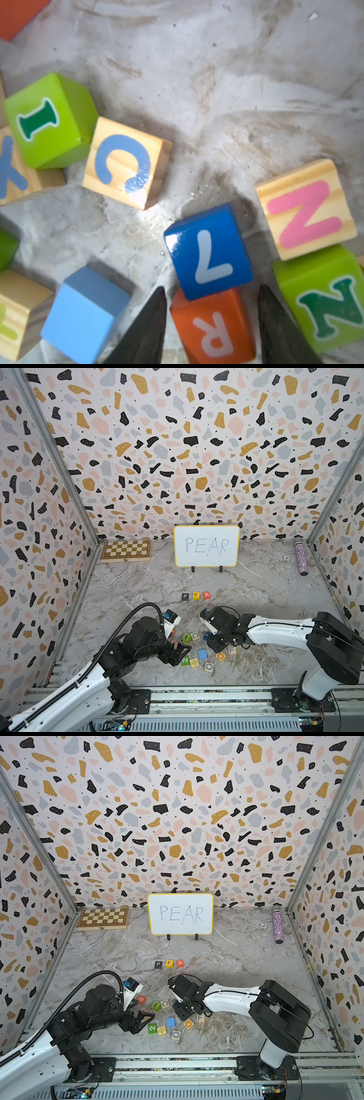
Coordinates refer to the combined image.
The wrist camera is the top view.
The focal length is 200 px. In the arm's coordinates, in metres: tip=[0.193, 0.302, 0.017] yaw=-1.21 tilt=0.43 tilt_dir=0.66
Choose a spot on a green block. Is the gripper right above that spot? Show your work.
Green block: at (329, 302)
Going straight down, the gripper lands at: (213, 297)
Error right in the image ~ 0.044 m
Error up in the image ~ 0.010 m (as if seen from straight overhead; perspective puts the point's pixel below the landing spot)
Image right, in the arm's axes = (cos(yaw), sin(yaw)) = (cos(-1.21), sin(-1.21)) = (0.353, -0.936)
Image up, in the arm's axes = (-sin(yaw), cos(yaw)) = (0.936, 0.353)
Move = error right * image right + error up * image up = 0.044 * (0.353, -0.936) + 0.010 * (0.936, 0.353) = (0.025, -0.038) m
New position = tip + move = (0.193, 0.302) + (0.025, -0.038) = (0.218, 0.264) m
Distance to move = sqrt(0.025**2 + (-0.038)**2) = 0.045 m
Lined up (within 0.02 m)? 0.045 >= 0.02, so no
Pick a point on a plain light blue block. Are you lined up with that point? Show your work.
Plain light blue block: at (86, 312)
Going straight down, the gripper lands at: (213, 297)
Error right in the image ~ -0.056 m
Error up in the image ~ -0.004 m
Image right, in the arm's axes = (cos(yaw), sin(yaw)) = (cos(-1.21), sin(-1.21)) = (0.353, -0.936)
Image up, in the arm's axes = (-sin(yaw), cos(yaw)) = (0.936, 0.353)
Move = error right * image right + error up * image up = -0.056 * (0.353, -0.936) + (-0.004) * (0.936, 0.353) = (-0.024, 0.051) m
New position = tip + move = (0.193, 0.302) + (-0.024, 0.051) = (0.169, 0.353) m
Distance to move = sqrt((-0.024)**2 + 0.051**2) = 0.056 m
Lined up (within 0.02 m)? 0.056 >= 0.02, so no
